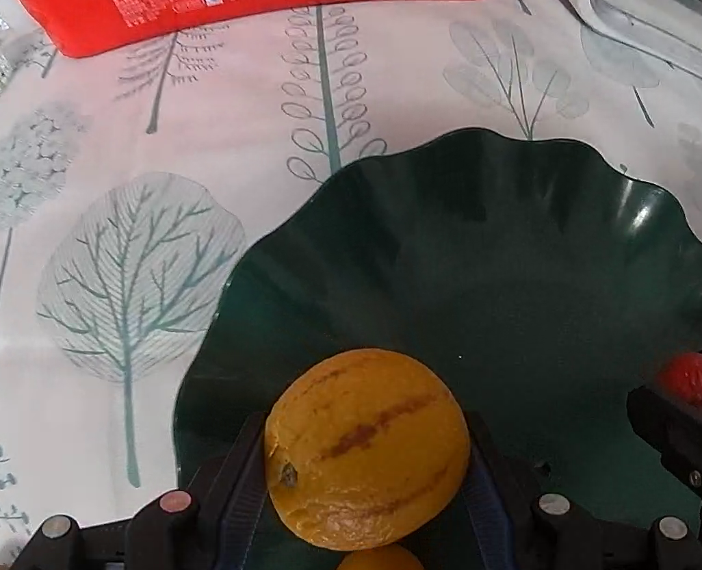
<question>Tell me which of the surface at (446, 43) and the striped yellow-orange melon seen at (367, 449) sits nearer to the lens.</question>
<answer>The striped yellow-orange melon seen at (367, 449).</answer>
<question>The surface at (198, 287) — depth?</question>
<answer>Approx. 154 mm.</answer>
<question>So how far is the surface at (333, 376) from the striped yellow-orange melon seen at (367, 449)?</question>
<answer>Approx. 19 mm.</answer>
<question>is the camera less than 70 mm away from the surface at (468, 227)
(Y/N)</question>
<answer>N.</answer>
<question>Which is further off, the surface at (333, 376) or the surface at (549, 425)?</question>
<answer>The surface at (549, 425).</answer>
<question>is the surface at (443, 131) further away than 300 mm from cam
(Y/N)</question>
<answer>N.</answer>
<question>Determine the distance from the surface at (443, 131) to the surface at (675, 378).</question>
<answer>Approx. 138 mm.</answer>
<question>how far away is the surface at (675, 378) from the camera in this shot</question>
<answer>Approx. 101 mm.</answer>
